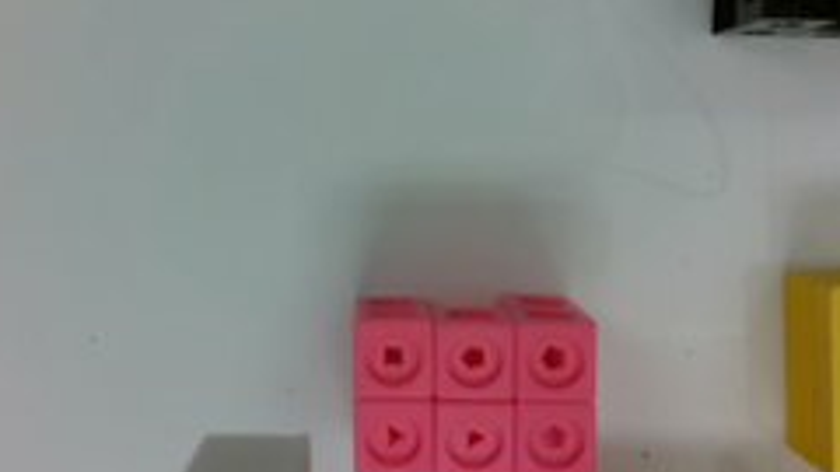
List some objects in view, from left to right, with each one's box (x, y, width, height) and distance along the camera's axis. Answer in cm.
pink cube block: [354, 297, 80, 102], 26.2 cm
pink cube block: [434, 308, 80, 94], 26.5 cm
pink cube block: [500, 297, 98, 102], 26.1 cm

